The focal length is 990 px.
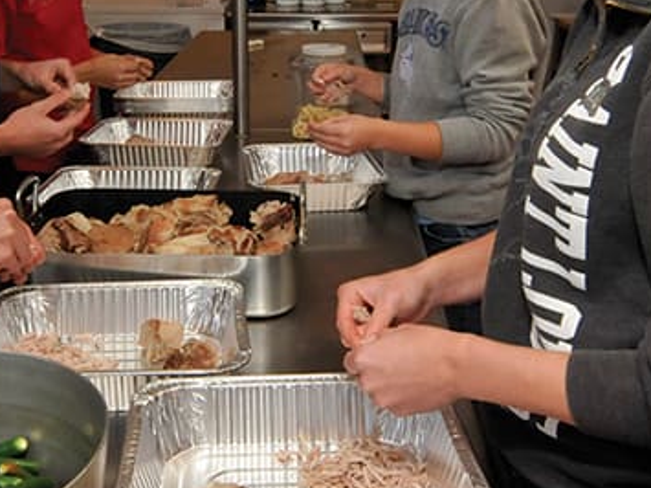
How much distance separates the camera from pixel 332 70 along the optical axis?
2701mm

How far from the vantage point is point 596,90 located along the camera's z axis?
0.96 m

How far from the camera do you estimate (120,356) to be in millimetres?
1496

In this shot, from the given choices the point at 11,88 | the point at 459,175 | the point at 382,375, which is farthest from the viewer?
the point at 11,88

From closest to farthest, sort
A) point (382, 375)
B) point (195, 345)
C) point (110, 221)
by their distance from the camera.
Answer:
point (382, 375) → point (195, 345) → point (110, 221)

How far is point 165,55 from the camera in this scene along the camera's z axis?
5.29 metres

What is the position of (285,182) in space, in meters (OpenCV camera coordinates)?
(-0.09, -0.14, 2.18)

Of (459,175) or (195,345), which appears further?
(459,175)

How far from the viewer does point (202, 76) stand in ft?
11.5

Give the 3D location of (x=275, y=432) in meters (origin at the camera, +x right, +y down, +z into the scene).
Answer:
(-0.07, 0.23, 1.27)

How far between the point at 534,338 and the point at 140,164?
1604 millimetres

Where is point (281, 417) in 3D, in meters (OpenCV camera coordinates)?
(-0.06, 0.21, 1.26)

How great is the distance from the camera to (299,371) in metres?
1.41

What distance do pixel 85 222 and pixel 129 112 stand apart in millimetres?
1349

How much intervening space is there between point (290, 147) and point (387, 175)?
1.29ft

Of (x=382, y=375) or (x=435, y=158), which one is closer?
(x=382, y=375)

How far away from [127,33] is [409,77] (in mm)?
3544

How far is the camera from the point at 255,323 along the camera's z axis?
1.56m

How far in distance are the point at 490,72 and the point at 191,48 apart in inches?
95.2

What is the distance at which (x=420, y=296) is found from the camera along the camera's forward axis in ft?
4.28

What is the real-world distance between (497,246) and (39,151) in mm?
1190

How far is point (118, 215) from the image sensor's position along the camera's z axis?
5.85ft

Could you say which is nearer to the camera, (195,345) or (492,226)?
(195,345)
